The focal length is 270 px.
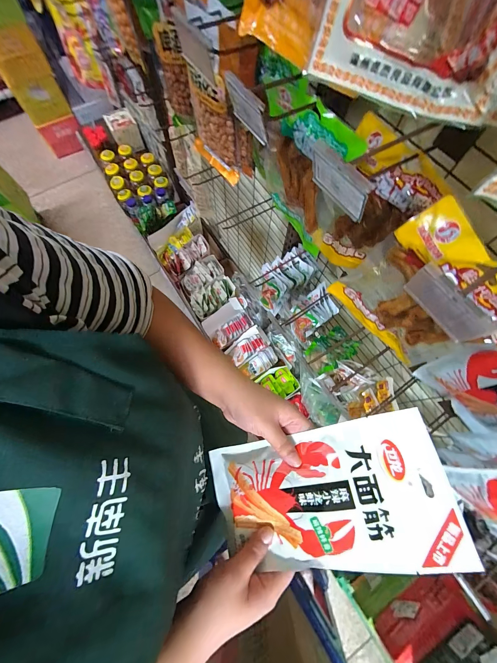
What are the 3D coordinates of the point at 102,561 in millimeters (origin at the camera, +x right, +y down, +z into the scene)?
(-98, 154, 179)

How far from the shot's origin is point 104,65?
0.828m

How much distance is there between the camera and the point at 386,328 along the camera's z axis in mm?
407

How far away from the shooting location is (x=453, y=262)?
266mm

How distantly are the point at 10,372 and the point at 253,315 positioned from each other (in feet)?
3.241

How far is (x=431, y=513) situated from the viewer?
9.29 inches

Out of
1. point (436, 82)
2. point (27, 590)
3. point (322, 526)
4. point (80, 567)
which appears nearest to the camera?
point (27, 590)

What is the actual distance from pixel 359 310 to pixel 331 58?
0.309 metres

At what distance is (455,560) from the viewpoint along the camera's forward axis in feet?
0.725

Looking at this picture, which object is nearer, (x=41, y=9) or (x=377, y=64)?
(x=377, y=64)

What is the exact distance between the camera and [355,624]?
1.019 meters

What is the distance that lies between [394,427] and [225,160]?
1.835ft

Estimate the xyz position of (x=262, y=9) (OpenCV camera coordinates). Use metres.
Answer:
(0.012, -0.292, 0.243)

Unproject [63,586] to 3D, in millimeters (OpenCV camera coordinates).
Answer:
(-112, 153, 161)

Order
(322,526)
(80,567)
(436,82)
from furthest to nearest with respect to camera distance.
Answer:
(322,526) → (436,82) → (80,567)

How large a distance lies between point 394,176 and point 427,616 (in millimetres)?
874

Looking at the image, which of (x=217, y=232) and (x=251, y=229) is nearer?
(x=251, y=229)

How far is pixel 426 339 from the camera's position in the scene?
1.160 feet

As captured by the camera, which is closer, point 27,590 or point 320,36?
point 27,590

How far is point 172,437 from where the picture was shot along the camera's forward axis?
238mm

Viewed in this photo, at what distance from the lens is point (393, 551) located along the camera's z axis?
0.772ft

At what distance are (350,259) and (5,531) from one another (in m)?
0.511

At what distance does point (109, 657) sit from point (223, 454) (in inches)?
7.18
